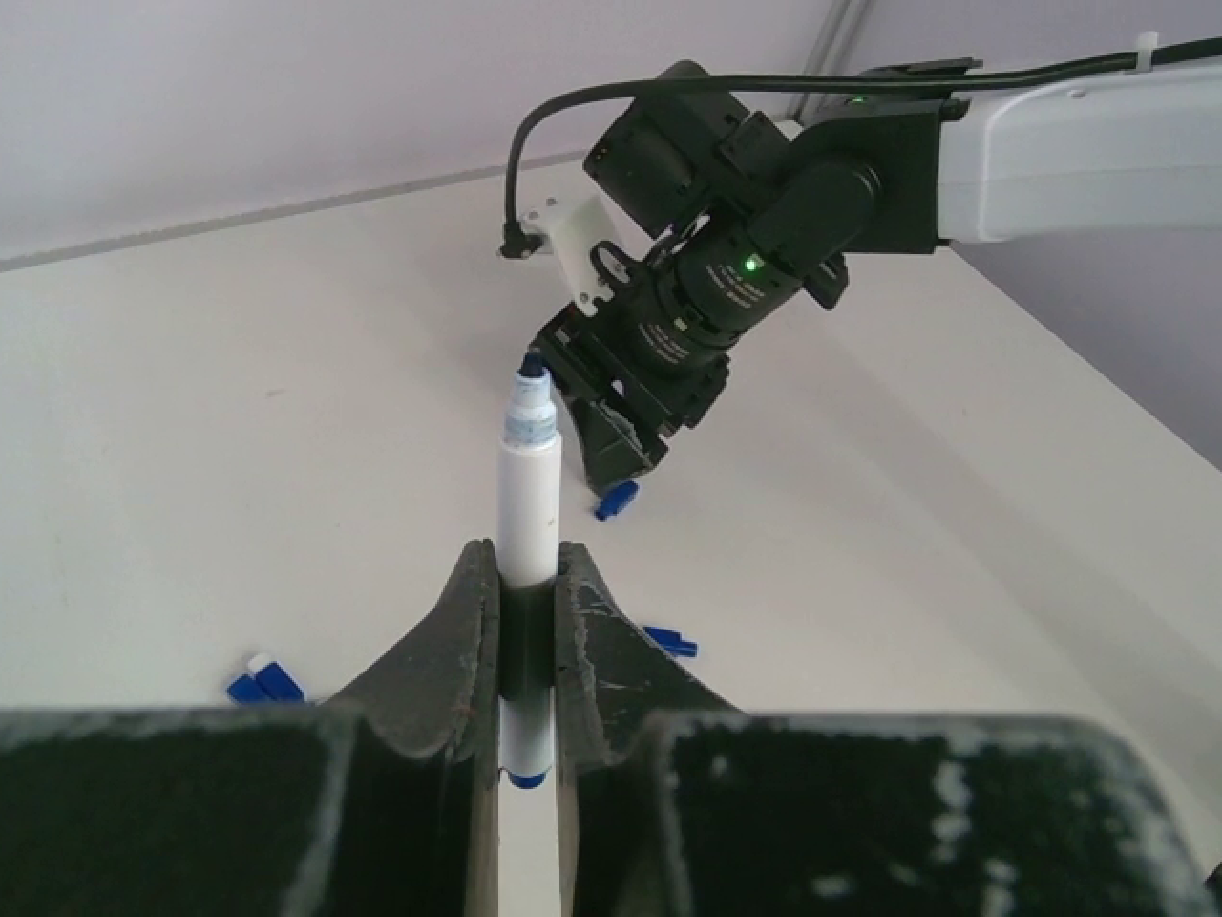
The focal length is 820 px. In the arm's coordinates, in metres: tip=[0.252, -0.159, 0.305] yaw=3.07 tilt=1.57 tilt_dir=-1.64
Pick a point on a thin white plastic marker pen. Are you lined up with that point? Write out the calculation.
Thin white plastic marker pen: at (533, 447)
Spot straight below the gripper: (430, 910)
Error right in the picture: about -0.005 m (measured parallel to the ground, though from here the point appears right of the landing spot)
Error up in the picture: about -0.008 m (measured parallel to the ground, though from here the point appears above the landing spot)
Picture right, in the arm's axes = (cos(yaw), sin(yaw)) = (cos(3.07), sin(3.07)) = (-0.997, 0.072)
Picture up, in the arm's axes = (-sin(yaw), cos(yaw)) = (-0.072, -0.997)
Move = error right * picture right + error up * picture up = -0.005 * (-0.997, 0.072) + (-0.008) * (-0.072, -0.997) = (0.006, 0.008) m
Goal = tip + move = (0.252, -0.159) + (0.006, 0.008) = (0.258, -0.151) m
Distance to move = sqrt(0.006^2 + 0.008^2) = 0.010 m
Lined up (within 0.02 m)? 0.010 < 0.02, so yes
